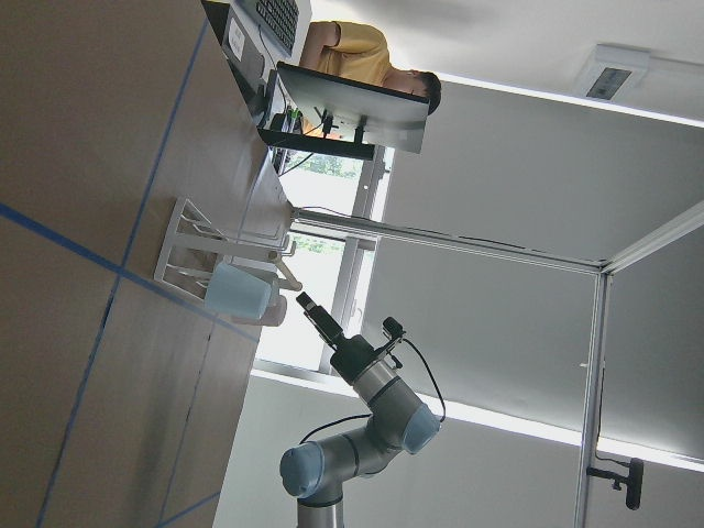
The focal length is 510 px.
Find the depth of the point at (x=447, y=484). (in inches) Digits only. 94
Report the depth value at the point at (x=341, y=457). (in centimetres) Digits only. 91
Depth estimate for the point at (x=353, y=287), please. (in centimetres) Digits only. 280
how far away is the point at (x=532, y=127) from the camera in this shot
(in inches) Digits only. 111
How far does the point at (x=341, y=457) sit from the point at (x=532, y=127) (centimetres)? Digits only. 243
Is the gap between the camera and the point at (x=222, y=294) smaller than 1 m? yes
